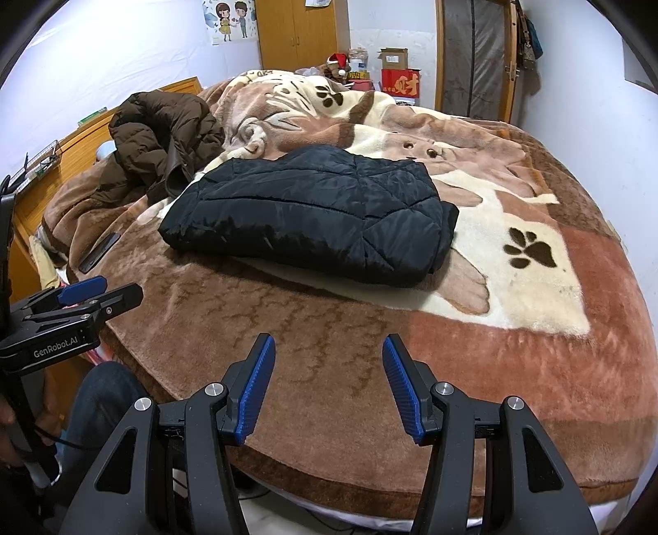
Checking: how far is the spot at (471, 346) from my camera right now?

0.280 meters.

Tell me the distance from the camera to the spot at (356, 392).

0.251 meters.

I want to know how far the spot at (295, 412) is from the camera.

0.240 meters.

